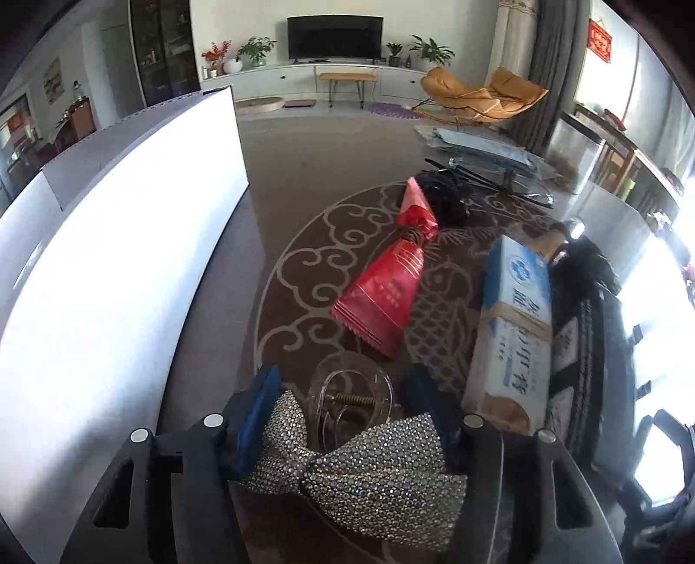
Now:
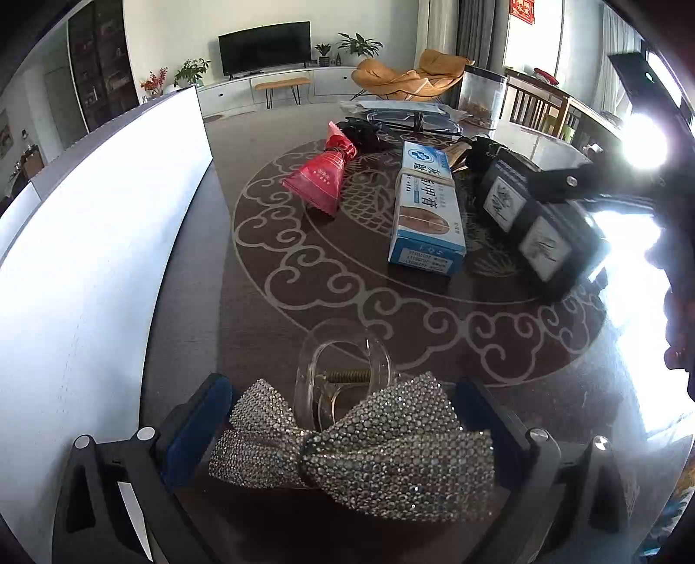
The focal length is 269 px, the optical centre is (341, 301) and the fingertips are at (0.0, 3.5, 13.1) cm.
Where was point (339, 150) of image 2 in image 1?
[418, 236]
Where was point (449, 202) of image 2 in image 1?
[540, 380]
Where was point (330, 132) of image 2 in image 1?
[409, 198]
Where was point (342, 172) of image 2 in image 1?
[419, 284]
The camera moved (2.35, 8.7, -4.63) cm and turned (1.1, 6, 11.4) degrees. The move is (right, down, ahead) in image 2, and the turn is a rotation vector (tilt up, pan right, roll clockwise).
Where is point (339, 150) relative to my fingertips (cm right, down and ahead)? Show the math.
In image 1: (418, 236)
Lens distortion: too large to triangulate
Depth by eye ≈ 20.5 cm
Right of the camera ≈ -0.1 cm
Down from the camera ≈ -13.0 cm
Offset = (right, down, depth) - fingertips = (-0.1, -13.0, 20.5) - (0.0, 3.5, 13.1) = (-0.1, -16.5, 7.4) cm
Between the fingers? no
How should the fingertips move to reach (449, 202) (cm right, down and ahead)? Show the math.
In image 1: (540, 380)
Lens distortion: too large to triangulate
Depth by eye ≈ 15.8 cm
Right of the camera ≈ 7.2 cm
Down from the camera ≈ -6.5 cm
Offset = (right, down, depth) - fingertips = (7.2, -6.5, 15.8) - (0.0, 3.5, 13.1) = (7.2, -10.0, 2.7) cm
Between the fingers? no
